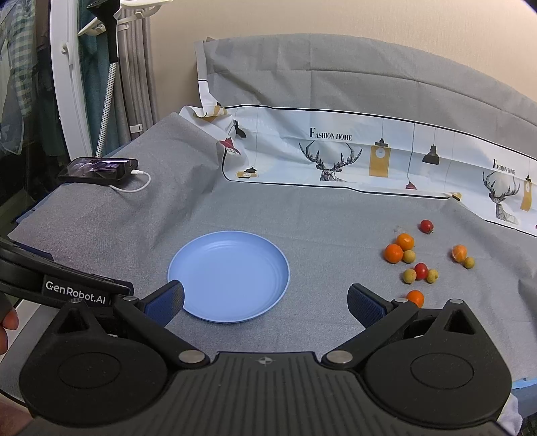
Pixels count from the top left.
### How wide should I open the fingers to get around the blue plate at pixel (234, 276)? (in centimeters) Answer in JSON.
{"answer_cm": 19.8}

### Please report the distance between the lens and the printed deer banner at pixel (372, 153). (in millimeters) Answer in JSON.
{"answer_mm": 678}

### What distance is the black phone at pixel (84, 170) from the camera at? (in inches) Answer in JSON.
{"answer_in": 14.4}

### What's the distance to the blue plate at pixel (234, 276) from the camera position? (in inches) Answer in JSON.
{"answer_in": 16.2}

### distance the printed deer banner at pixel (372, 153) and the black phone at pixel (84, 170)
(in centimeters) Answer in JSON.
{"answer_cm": 72.7}

